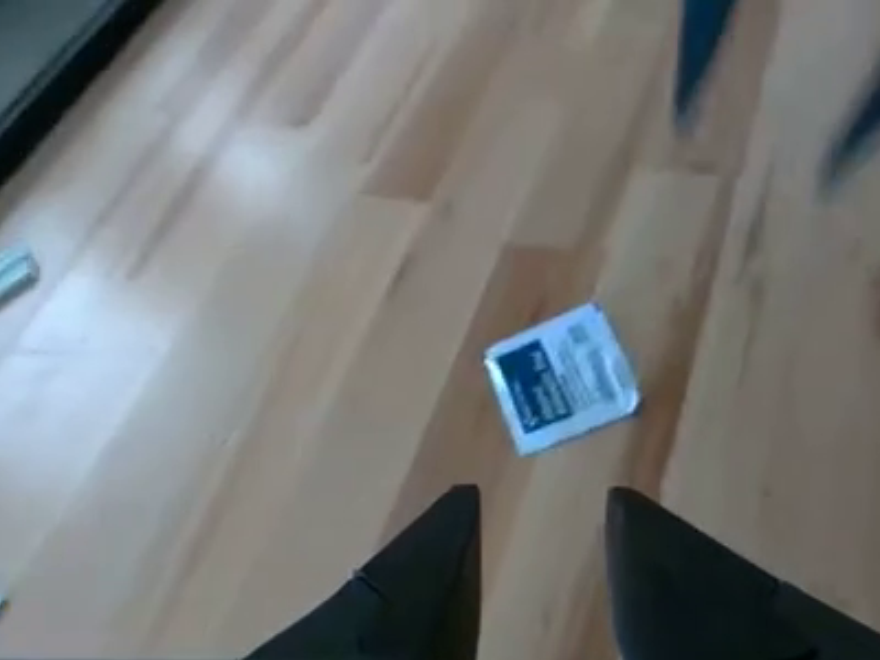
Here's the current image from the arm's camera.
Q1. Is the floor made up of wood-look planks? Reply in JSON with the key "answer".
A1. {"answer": "yes"}

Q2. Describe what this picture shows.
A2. A black two-jawed gripper is held above a light wood-look plank surface, where a small white and dark blue packet-like item with printing on it lies.

Q3. Let me know whether the object at (562, 381) exceeds 7 centimeters in width. Yes or no?
A3. No.

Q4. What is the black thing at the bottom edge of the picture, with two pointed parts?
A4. The gripper's jaws

